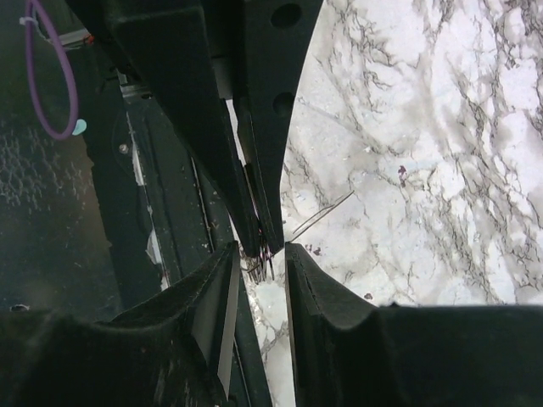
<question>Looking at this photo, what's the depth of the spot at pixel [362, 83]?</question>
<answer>38.5 cm</answer>
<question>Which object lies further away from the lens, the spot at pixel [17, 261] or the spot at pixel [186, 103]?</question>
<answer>the spot at pixel [17, 261]</answer>
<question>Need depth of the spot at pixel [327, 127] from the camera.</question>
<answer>38.8 cm</answer>
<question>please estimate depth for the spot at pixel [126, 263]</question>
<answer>40.7 cm</answer>
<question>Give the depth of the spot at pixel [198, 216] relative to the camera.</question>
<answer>40.3 cm</answer>
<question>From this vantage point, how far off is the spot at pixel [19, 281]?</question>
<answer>41.8 cm</answer>
